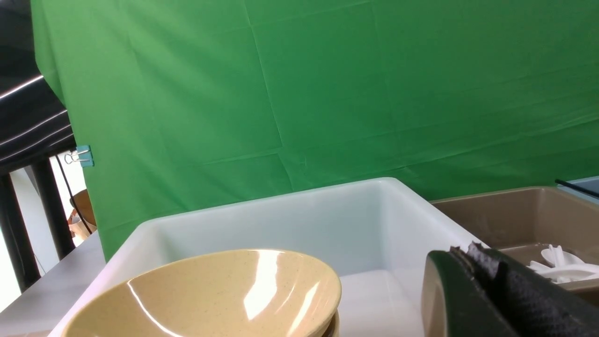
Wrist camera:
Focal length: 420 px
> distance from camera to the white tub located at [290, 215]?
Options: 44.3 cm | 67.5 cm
67.5 cm
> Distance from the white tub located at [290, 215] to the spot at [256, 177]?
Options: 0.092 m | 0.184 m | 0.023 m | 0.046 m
0.092 m
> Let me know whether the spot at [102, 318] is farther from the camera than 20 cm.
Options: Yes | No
Yes
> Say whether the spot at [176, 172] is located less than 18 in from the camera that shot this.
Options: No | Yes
No
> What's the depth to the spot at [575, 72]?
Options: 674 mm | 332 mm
674 mm
